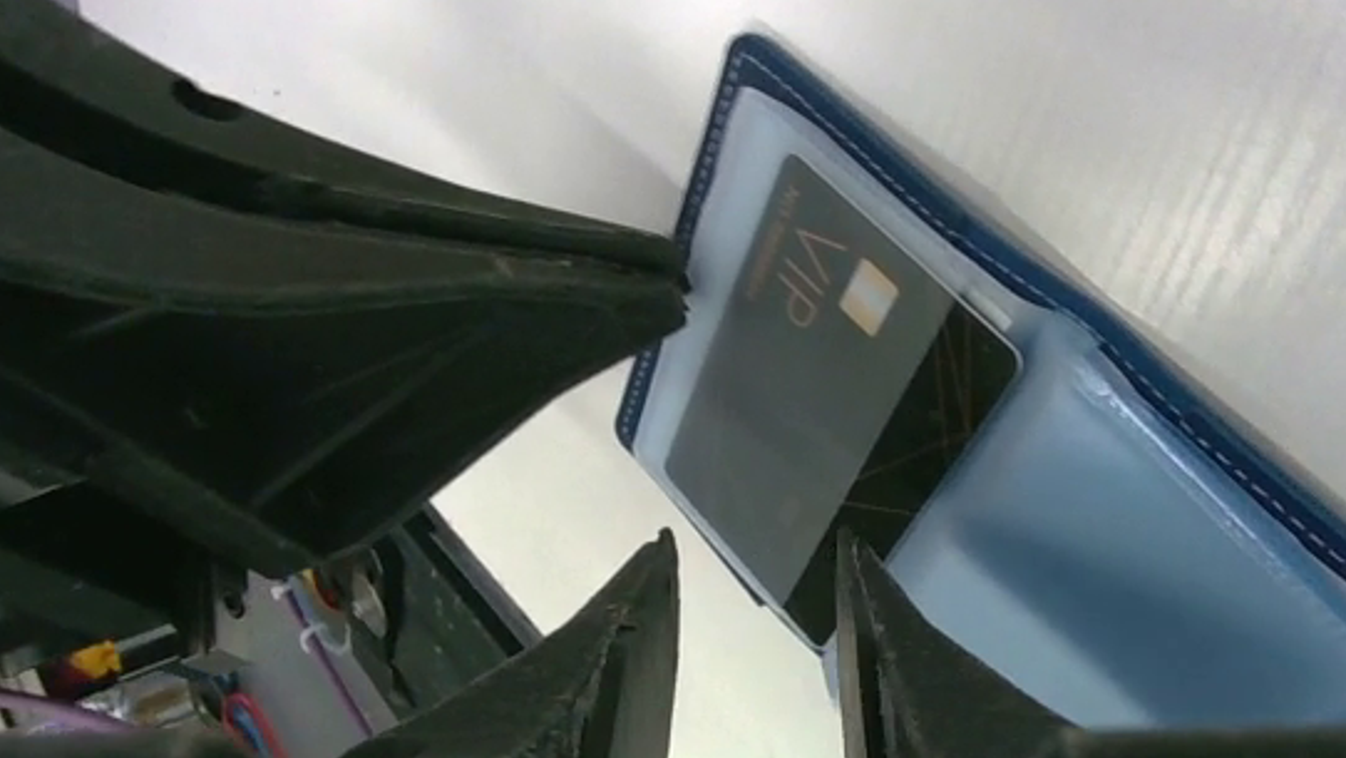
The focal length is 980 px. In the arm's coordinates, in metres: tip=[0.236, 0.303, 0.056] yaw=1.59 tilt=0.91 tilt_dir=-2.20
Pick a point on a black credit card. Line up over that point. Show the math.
Black credit card: pixel (848, 381)
Spot straight below the gripper: (887, 502)
Offset right in the image ≈ -0.009 m
Offset up in the image ≈ 0.020 m
Image right, in the arm's axes = (cos(yaw), sin(yaw)) = (cos(1.59), sin(1.59)) = (-0.019, 1.000)
Image up, in the arm's axes = (-sin(yaw), cos(yaw)) = (-1.000, -0.019)
Move = offset right × image right + offset up × image up = -0.009 × (-0.019, 1.000) + 0.020 × (-1.000, -0.019) = (-0.020, -0.009) m
Target = tip + move = (0.236, 0.303) + (-0.020, -0.009) = (0.216, 0.294) m
Length of the move = √((-0.020)² + (-0.009)²) = 0.022 m
Already lined up (within 0.02 m)? 0.022 ≥ 0.02, so no
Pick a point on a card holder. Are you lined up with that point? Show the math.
Card holder: pixel (1113, 543)
Spot straight below the gripper: (887, 502)
Offset right in the image ≈ 0.042 m
Offset up in the image ≈ 0.007 m, ignoring height (the point only appears below the landing spot because of the viewpoint)
Image right, in the arm's axes = (cos(yaw), sin(yaw)) = (cos(1.59), sin(1.59)) = (-0.019, 1.000)
Image up, in the arm's axes = (-sin(yaw), cos(yaw)) = (-1.000, -0.019)
Move = offset right × image right + offset up × image up = 0.042 × (-0.019, 1.000) + 0.007 × (-1.000, -0.019) = (-0.008, 0.042) m
Target = tip + move = (0.236, 0.303) + (-0.008, 0.042) = (0.228, 0.345) m
Length of the move = √((-0.008)² + 0.042²) = 0.043 m
Lined up (within 0.02 m)? 0.043 ≥ 0.02, so no
